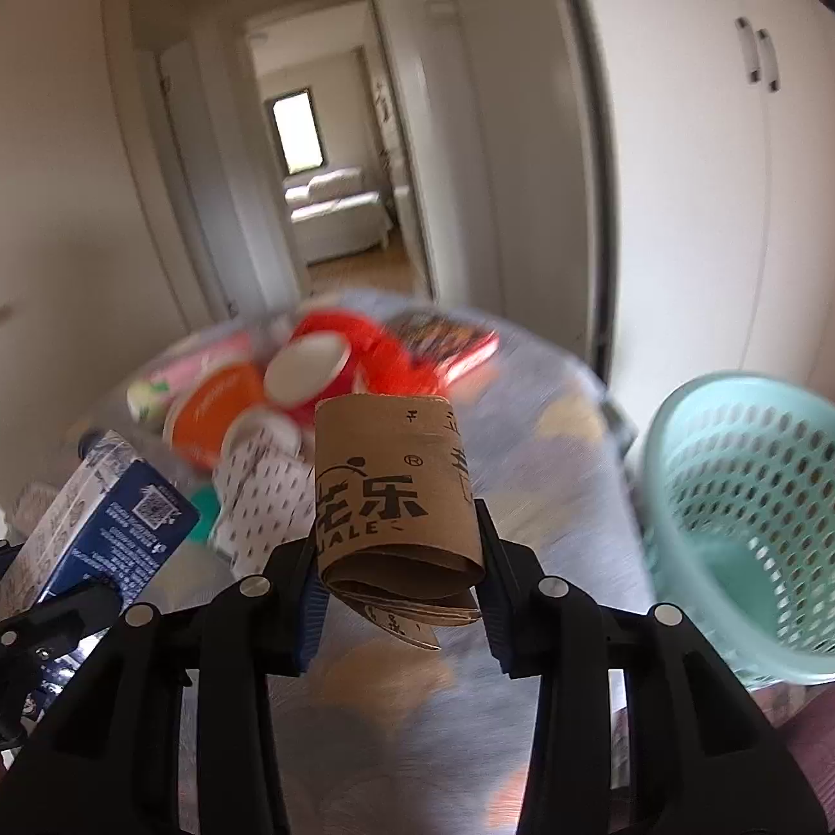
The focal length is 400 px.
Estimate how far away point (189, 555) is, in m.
0.209
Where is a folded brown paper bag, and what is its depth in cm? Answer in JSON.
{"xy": [394, 495], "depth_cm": 9.6}
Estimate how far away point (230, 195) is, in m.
1.817
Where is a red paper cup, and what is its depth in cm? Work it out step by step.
Location: (311, 369)
Endpoints: (275, 404), (349, 342)
Size in pixels = √((349 − 275)² + (404 − 342)²) = 97 px
Physical size ≈ 5.3 cm
Depth = focal length × physical size ÷ size in pixels = 400 × 5.3 ÷ 97 = 21.9 cm
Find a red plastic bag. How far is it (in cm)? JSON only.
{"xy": [394, 360], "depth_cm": 24.7}
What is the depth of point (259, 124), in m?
1.737
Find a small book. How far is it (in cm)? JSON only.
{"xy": [452, 340], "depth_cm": 29.8}
